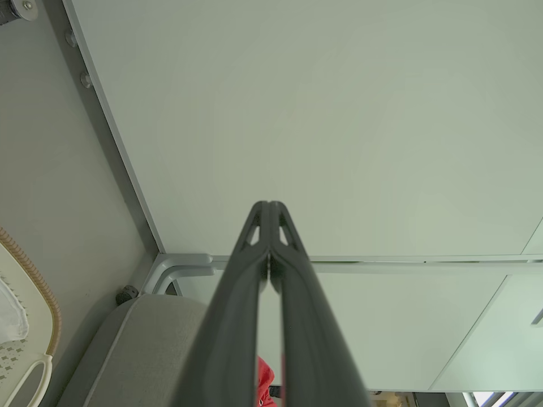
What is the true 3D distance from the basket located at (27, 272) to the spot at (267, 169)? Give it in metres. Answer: roughly 0.543 m
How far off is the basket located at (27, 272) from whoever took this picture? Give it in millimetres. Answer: roughly 362 mm
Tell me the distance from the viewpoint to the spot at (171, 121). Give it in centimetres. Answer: roughly 67.5 cm
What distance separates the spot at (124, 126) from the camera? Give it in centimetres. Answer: roughly 68.4 cm
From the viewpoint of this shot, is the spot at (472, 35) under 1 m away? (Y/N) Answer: Y
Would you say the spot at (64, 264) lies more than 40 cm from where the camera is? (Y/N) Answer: Y
